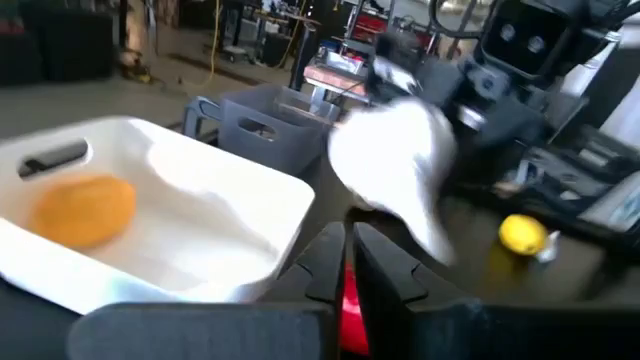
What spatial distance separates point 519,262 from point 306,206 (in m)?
0.34

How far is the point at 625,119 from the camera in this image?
286.7 cm

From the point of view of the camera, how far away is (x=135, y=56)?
3.66 m

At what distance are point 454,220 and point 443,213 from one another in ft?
0.06

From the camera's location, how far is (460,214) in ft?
1.70

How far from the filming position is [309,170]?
50.3cm

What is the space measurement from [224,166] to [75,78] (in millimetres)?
3391

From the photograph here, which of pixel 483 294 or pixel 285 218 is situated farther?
pixel 483 294

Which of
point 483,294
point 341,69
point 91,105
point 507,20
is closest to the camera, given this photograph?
point 507,20

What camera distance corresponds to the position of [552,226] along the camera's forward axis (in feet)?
1.91

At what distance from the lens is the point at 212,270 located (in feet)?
0.89

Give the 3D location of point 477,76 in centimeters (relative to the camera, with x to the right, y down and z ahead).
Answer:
(10.2, -7.0, 21.1)

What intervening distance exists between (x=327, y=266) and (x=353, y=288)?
16.3 centimetres

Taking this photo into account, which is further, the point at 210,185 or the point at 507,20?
the point at 210,185

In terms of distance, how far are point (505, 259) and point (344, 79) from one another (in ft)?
4.44

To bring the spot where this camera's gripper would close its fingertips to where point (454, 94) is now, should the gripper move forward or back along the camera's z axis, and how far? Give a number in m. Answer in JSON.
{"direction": "forward", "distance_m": 0.103}

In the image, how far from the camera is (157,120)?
2.61 m

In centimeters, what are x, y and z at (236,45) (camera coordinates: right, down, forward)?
(-139.1, -223.0, 524.6)

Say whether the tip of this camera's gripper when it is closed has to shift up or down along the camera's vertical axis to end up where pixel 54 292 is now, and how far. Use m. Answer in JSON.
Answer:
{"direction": "down", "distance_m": 0.048}

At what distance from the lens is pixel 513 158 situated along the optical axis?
21.1 centimetres

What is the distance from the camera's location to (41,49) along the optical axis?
8.271ft

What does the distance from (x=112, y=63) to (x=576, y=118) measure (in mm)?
3796

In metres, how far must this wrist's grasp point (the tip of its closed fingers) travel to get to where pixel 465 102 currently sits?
0.15

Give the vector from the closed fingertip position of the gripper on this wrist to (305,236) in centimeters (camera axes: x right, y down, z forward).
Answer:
(-2.8, 3.9, 24.0)

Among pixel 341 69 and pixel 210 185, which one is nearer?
pixel 210 185

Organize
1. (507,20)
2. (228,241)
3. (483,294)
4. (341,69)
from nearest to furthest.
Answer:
(507,20)
(228,241)
(483,294)
(341,69)

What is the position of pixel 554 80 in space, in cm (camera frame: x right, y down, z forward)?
(14.3, -6.3, 19.8)
